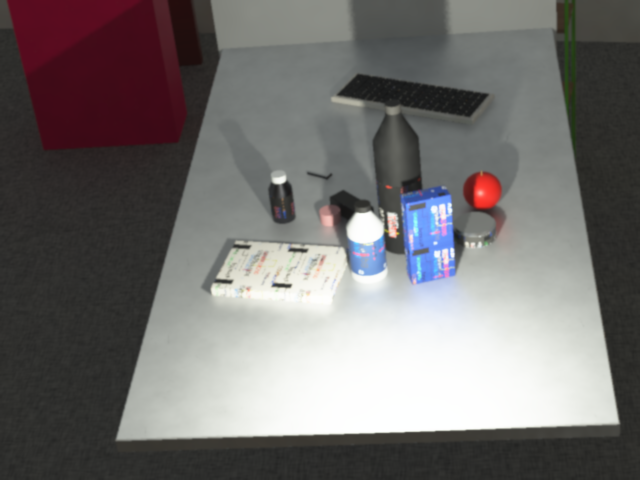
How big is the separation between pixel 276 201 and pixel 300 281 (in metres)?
0.243

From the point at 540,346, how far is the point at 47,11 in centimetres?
256.7

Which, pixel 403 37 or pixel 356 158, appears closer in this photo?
pixel 356 158

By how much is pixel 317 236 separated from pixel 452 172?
351mm

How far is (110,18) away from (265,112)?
1396 mm

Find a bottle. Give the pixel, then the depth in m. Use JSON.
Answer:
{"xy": [366, 244], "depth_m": 2.586}

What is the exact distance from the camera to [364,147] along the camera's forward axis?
3062mm

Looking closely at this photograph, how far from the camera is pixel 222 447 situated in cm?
232.8

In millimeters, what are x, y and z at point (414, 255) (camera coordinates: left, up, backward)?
(-176, -29, -2579)

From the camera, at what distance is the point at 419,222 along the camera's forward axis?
2542 millimetres

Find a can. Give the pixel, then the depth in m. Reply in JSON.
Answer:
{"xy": [474, 230], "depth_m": 2.684}

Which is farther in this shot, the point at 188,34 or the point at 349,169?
the point at 188,34

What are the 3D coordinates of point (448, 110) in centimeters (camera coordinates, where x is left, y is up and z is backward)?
(-29.0, 29.3, -312.8)

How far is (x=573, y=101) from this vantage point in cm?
424.2

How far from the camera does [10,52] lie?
5.453m

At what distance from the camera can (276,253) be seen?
2718 mm

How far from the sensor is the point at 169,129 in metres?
4.677

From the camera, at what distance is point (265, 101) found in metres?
3.289

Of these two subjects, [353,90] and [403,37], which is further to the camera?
[403,37]
